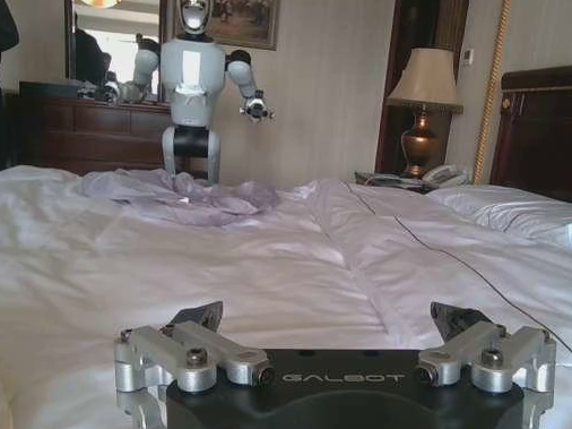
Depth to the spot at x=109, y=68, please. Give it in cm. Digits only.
341.5

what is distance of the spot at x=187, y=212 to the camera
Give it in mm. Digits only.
1193

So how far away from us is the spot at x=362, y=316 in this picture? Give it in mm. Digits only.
700

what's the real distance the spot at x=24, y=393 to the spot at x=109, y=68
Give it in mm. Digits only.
3390

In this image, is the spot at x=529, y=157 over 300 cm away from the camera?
Nope.

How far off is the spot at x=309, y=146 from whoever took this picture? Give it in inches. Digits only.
149.1

